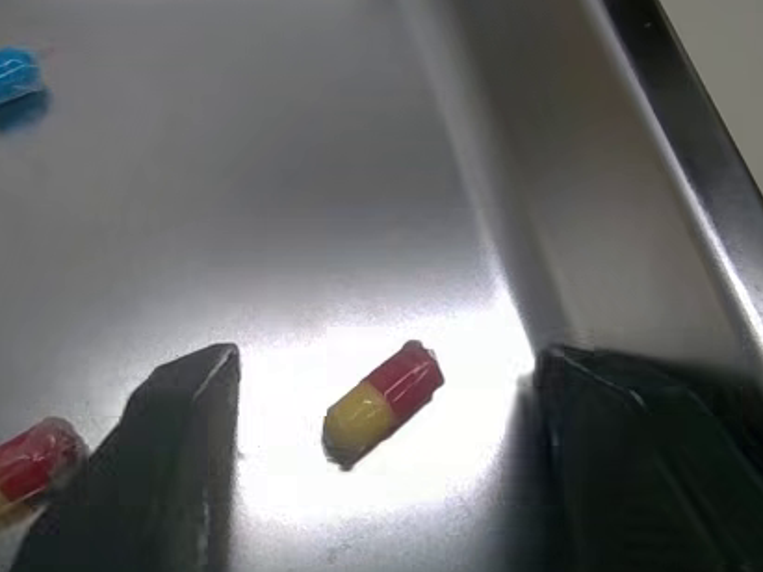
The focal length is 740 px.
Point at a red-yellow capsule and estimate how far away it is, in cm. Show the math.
Position in the image: (381, 398)
Opposite edges: (324, 451), (433, 359)
Span in the image = sqrt((433 - 324)**2 + (451 - 359)**2) = 143 px
Actual span ~ 2.0 cm
Depth = focal length * actual span / span in the image = 740 * 2.0 / 143 = 10.3 cm
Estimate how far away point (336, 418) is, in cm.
10.0
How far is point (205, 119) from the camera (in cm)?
12.7
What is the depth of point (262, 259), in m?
0.12
